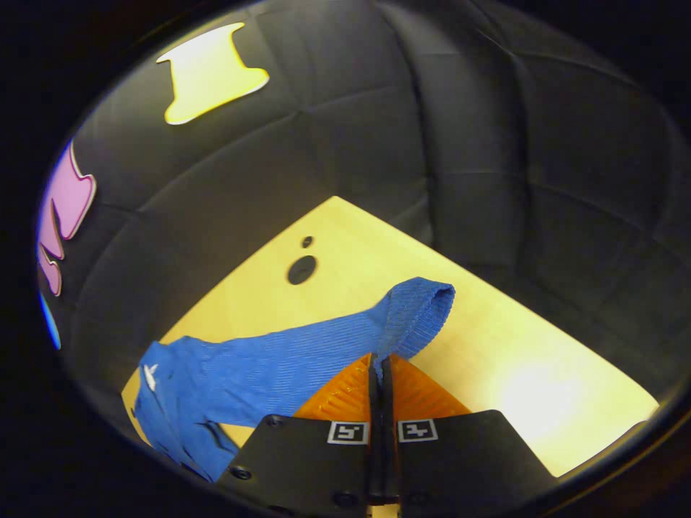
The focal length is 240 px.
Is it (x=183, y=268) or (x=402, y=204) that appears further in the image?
(x=402, y=204)

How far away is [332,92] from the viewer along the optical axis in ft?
1.001

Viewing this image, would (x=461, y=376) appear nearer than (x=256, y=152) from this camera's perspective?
Yes

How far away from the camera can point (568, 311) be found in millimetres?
390

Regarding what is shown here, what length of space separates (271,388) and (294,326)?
3.35 inches

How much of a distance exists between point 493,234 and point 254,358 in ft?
1.943

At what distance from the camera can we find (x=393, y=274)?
9.51 inches

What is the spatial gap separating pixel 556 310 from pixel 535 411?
1.857ft

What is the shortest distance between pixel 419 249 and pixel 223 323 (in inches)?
12.16

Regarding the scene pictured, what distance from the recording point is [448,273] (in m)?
0.212

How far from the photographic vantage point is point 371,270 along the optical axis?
0.852 feet

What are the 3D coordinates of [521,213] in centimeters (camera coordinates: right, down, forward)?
(38.9, -12.2, 39.7)

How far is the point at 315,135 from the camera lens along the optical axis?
0.351m

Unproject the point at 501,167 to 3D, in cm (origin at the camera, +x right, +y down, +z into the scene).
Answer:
(31.4, -22.2, 36.1)

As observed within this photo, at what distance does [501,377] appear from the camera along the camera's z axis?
0.408 feet

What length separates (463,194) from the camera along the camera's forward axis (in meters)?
0.482

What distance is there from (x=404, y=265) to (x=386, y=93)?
15.80 inches

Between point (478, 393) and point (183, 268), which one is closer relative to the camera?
point (478, 393)

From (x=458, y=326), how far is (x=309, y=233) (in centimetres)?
27.7

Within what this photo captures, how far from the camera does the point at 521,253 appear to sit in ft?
1.529

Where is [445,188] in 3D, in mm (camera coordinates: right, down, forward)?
(242, -202, 506)

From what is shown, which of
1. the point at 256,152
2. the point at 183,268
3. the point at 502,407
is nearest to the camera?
the point at 502,407

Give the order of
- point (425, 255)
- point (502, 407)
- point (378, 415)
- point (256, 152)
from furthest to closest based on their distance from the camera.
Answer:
point (256, 152) > point (425, 255) > point (502, 407) > point (378, 415)
